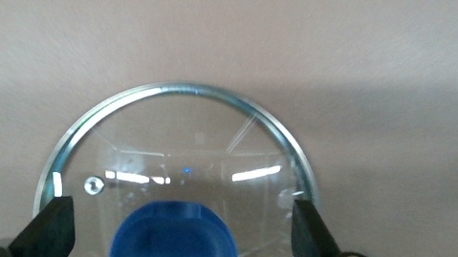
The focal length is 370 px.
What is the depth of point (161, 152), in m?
0.230
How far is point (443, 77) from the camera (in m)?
0.232
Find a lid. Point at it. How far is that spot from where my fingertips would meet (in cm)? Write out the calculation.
Where the fingertips would meet: at (183, 220), depth ≈ 16.4 cm
Lid: at (185, 142), depth ≈ 23.0 cm
Forward = object depth - fingertip depth = 23.0 - 16.4 = 6.6 cm
Right of the fingertips ≈ -0.2 cm
Down from the fingertips ≈ -2.4 cm
Total distance = √(forward² + right² + down²) = √(6.6² + (-0.2)² + (-2.4)²) = 7.0 cm
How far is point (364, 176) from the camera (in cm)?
23.1
